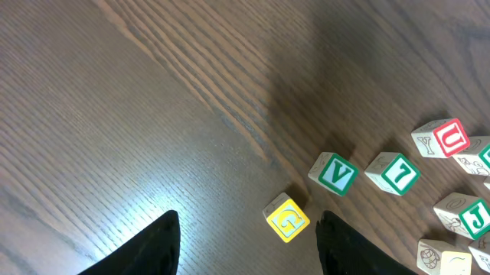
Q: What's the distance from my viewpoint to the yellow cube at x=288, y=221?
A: Roughly 22.5 centimeters.
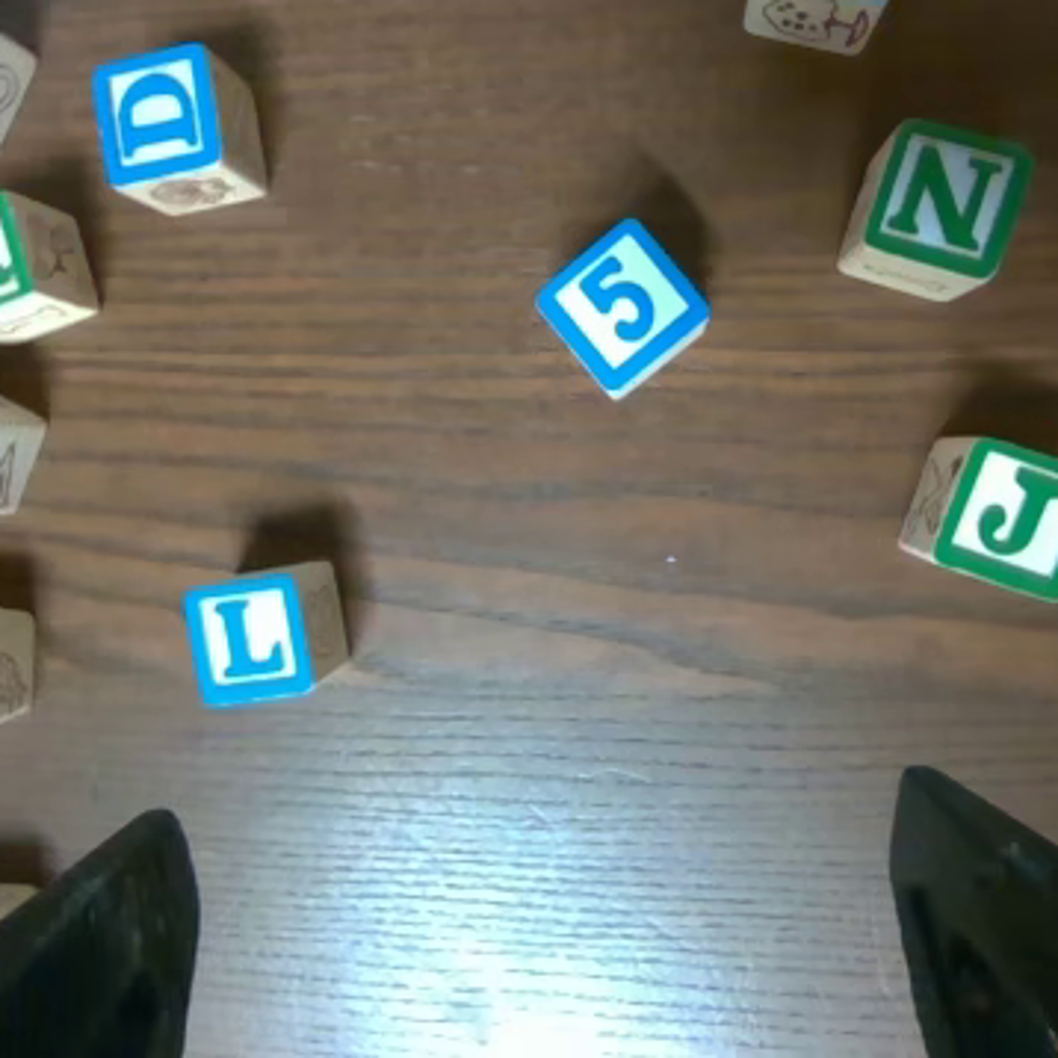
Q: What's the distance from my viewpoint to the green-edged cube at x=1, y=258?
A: Roughly 24.1 centimeters.
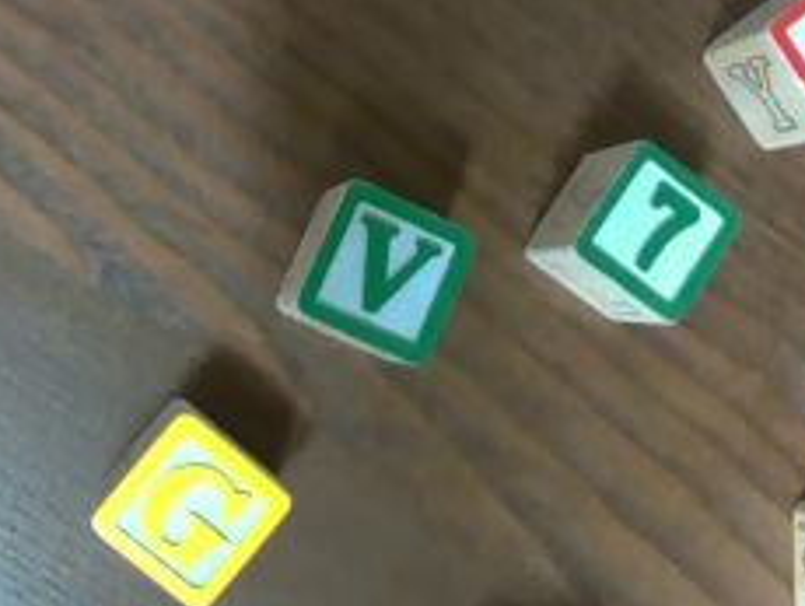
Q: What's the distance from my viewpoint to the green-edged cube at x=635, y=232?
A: Roughly 24.4 centimeters.
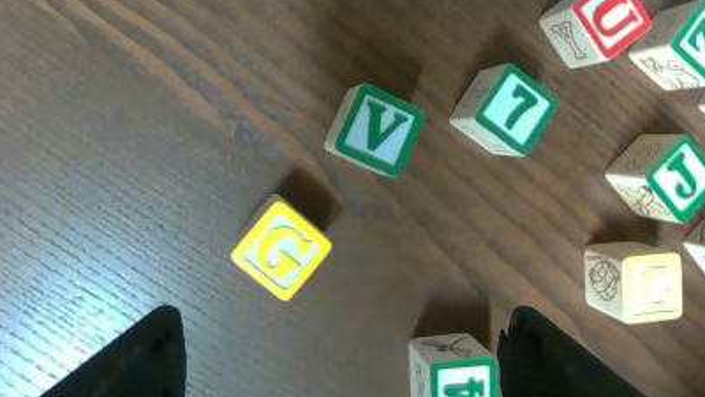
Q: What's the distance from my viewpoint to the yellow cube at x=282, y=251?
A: Roughly 22.9 centimeters.
